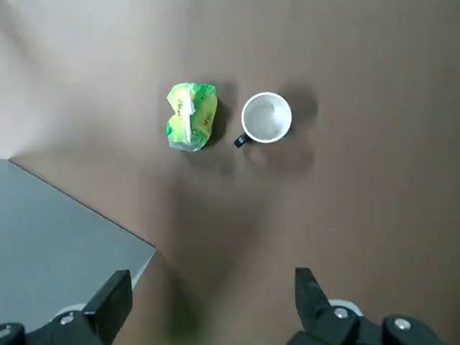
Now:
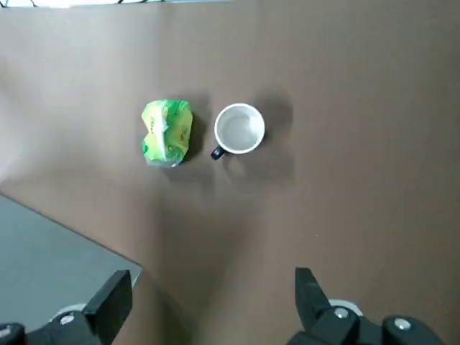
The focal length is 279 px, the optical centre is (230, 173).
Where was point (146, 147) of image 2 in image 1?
[171, 129]
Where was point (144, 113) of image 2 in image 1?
[170, 95]
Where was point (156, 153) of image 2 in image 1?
[180, 136]
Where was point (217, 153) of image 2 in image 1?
[241, 141]
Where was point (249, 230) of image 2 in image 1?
[265, 220]
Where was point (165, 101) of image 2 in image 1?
[193, 84]
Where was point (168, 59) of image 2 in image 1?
[197, 41]
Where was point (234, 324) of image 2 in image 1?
[242, 310]
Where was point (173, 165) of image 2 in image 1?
[195, 150]
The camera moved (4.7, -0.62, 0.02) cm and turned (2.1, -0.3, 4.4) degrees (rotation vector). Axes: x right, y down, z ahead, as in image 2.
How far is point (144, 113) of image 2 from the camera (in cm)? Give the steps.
Same point in image 1: (170, 95)
Lens distortion: small
With the camera's turn undone = (170, 95) rotated by (-2.1, 0.3, -4.4) degrees = (167, 111)
Parallax in x = 167 - 144 = 23 px
Pixels from centre = 167 - 230 = -63 px
Depth = (focal length * move right - pixels from centre * move ahead) / parallax = (279 * 4.7 - (-63) * 0.02) / 23 = (1311.3 - (-1.26)) / 23 = 1312.56 / 23 = 57.1 cm
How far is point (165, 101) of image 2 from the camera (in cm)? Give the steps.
Same point in image 1: (193, 84)
Lens distortion: small
With the camera's turn undone = (193, 84) rotated by (-2.1, 0.3, -4.4) degrees = (189, 98)
Parallax in x = 189 - 165 = 24 px
Pixels from centre = 189 - 230 = -41 px
Depth = (focal length * move right - pixels from centre * move ahead) / parallax = (279 * 4.7 - (-41) * 0.02) / 24 = (1311.3 - (-0.82)) / 24 = 1312.12 / 24 = 54.7 cm
